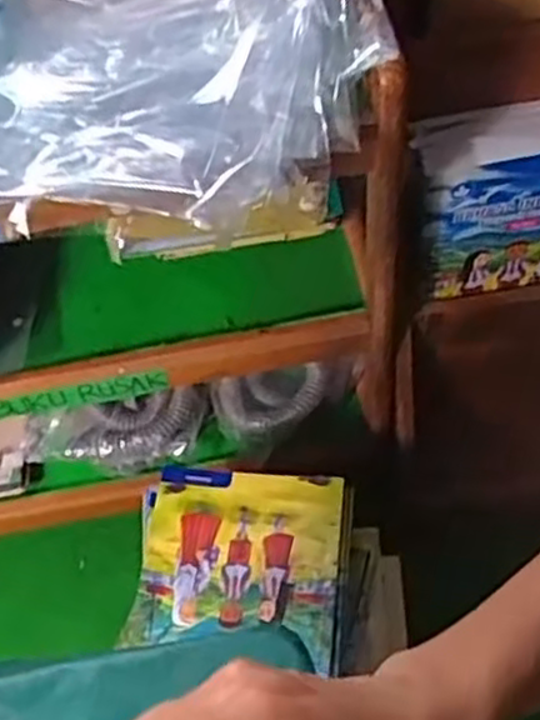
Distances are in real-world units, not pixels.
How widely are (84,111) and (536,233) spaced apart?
1.509 feet

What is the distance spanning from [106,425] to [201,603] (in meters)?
0.341

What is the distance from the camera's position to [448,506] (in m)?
1.108

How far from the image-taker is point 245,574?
90.9cm

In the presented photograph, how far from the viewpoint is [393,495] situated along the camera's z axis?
1.109 metres

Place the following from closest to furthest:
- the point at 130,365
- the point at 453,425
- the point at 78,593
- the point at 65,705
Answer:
the point at 65,705
the point at 130,365
the point at 453,425
the point at 78,593

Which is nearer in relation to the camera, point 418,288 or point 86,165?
point 86,165

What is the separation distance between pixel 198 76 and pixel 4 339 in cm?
39.8

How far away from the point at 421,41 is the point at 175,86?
0.739 feet

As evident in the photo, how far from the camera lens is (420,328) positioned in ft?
3.097

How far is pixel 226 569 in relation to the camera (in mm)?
915

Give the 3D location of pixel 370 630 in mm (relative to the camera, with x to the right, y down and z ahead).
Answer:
(117, 314, 998)

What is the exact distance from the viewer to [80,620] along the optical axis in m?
1.252

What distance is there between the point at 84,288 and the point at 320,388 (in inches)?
14.54

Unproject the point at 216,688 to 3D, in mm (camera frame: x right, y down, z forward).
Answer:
(-17, 106, 280)

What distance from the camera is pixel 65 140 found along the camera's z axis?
2.199ft

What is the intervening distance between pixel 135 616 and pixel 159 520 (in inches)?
4.15

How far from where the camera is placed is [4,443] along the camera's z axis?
3.957ft

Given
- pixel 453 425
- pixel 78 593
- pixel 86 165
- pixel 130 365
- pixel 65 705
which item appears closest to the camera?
pixel 65 705

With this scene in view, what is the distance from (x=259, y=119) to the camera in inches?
25.32

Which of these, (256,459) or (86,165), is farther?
(256,459)

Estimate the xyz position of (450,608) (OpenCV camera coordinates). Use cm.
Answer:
(24.5, 33.7, 116.7)

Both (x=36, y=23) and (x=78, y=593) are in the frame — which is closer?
(x=36, y=23)
